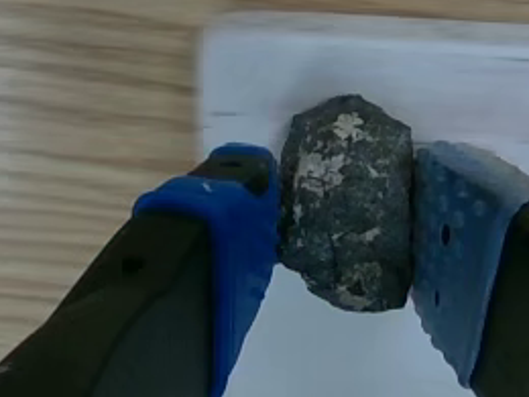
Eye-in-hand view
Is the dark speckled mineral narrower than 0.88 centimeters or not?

no

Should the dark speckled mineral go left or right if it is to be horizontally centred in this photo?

left

